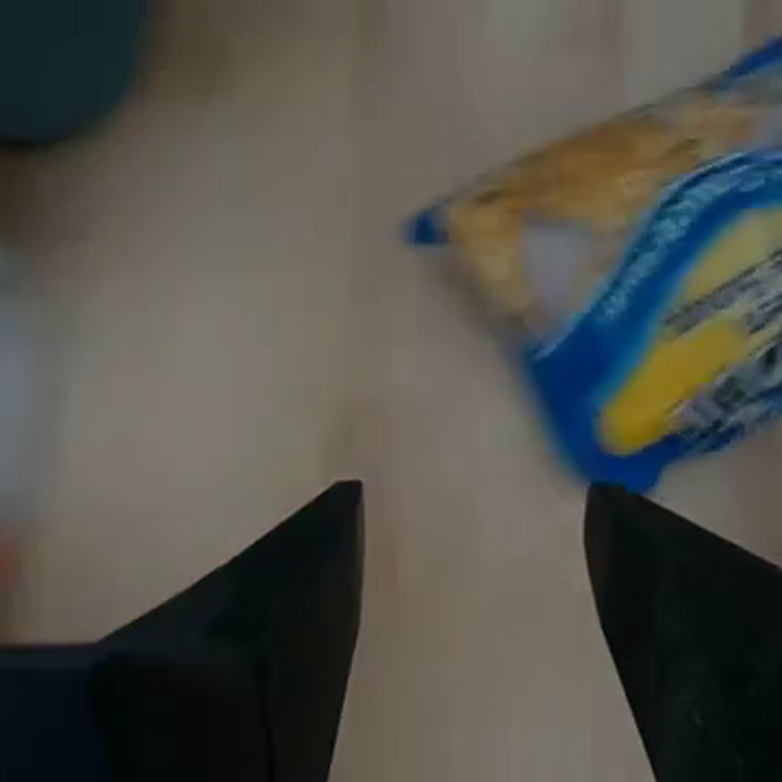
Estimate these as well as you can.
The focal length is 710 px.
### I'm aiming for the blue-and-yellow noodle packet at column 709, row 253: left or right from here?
Right

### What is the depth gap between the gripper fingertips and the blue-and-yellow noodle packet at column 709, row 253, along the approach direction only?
Around 91mm

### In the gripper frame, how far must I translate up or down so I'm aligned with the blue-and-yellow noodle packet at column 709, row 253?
Up 28mm

